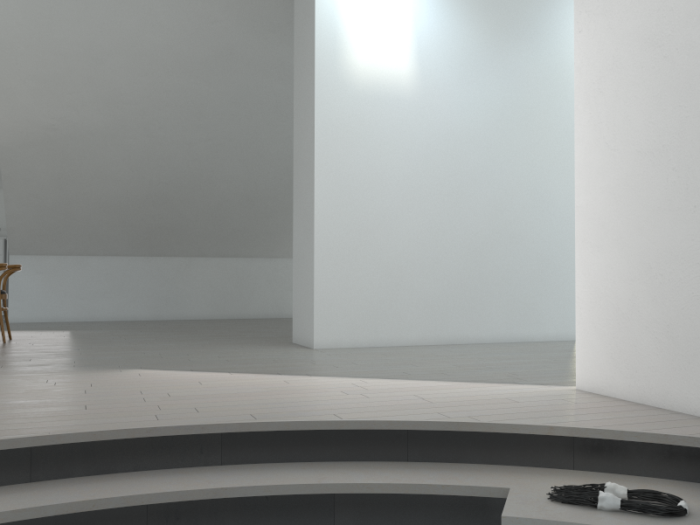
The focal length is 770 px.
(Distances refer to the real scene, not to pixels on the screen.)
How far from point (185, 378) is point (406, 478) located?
2.07 metres

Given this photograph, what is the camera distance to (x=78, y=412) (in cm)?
352

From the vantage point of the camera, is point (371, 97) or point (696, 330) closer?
point (696, 330)

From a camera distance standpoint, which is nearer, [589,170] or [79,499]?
[79,499]

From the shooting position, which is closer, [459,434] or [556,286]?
[459,434]

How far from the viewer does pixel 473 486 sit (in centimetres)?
289

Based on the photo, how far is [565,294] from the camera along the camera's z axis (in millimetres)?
7469

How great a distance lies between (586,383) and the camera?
4.10 m

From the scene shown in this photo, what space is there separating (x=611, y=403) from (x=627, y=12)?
1936mm

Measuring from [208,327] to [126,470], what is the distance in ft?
21.5

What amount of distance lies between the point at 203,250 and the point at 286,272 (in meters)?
1.31

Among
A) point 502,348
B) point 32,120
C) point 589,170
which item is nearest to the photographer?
point 589,170

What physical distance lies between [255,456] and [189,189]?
7.36 m

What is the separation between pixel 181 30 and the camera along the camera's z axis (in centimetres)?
825

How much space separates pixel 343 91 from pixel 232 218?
14.7 ft

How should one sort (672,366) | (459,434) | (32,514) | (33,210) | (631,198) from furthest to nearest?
1. (33,210)
2. (631,198)
3. (672,366)
4. (459,434)
5. (32,514)

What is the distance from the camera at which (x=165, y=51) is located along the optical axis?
27.6 ft

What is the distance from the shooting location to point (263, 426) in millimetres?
3268

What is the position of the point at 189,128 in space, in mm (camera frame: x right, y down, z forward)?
(-1927, -1606, 9373)

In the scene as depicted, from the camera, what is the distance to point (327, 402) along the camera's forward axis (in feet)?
12.4

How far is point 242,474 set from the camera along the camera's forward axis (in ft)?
10.1

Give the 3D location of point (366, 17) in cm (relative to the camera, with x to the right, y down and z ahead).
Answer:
(15, -218, 684)

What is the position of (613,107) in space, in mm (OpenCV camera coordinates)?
(1347, -790, 3898)
